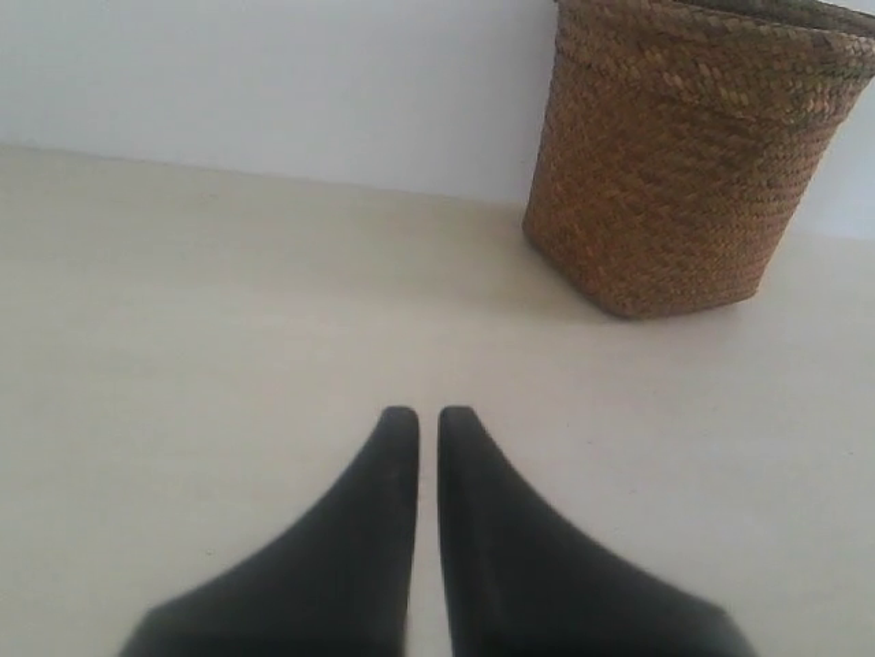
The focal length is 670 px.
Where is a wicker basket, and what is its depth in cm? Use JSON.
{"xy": [697, 110], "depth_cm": 43.6}
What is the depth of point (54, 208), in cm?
53.4
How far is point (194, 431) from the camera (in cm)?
36.4
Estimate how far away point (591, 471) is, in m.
0.385
